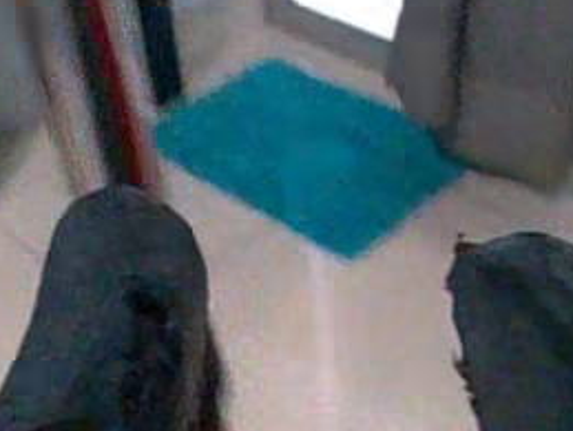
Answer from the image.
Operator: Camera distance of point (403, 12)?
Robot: Approx. 126 cm.
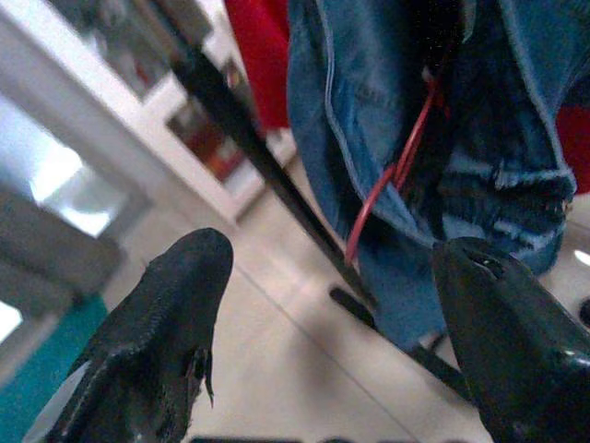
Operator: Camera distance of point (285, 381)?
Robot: Approx. 90 cm.
